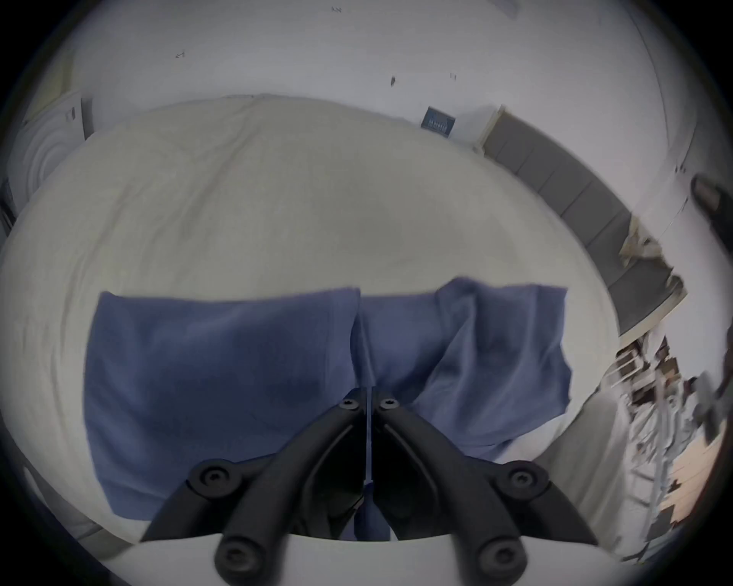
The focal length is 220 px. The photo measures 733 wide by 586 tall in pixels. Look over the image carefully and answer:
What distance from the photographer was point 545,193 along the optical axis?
62.2 centimetres

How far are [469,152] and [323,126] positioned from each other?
673 mm

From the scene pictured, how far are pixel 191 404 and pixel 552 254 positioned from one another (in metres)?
0.718

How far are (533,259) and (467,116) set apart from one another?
40.40 inches

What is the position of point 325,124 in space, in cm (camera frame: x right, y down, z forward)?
(-9.8, -40.2, 41.0)

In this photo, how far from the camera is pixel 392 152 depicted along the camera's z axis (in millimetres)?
401

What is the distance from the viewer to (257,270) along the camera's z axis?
0.165m

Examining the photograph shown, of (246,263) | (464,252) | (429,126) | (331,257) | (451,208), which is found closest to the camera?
(246,263)

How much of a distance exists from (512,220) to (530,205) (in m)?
0.300

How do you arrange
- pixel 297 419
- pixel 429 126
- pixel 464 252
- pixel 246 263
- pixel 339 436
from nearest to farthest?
pixel 339 436 < pixel 297 419 < pixel 246 263 < pixel 464 252 < pixel 429 126

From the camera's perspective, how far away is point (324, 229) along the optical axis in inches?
8.42

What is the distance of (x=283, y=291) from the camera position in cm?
16.4

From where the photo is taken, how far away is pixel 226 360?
115mm

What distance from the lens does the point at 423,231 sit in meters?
0.271

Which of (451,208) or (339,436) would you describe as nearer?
(339,436)

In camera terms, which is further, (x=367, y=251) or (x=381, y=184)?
(x=381, y=184)

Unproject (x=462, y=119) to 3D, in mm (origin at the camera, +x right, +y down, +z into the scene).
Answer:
(517, -942, 855)

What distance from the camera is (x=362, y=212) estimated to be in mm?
248

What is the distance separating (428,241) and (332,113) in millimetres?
575

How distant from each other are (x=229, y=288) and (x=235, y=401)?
8.5 centimetres

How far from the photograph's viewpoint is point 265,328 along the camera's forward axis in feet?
0.417

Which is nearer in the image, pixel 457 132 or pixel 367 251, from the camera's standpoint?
pixel 367 251

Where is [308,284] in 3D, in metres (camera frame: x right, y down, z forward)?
(-0.048, -0.008, 0.175)
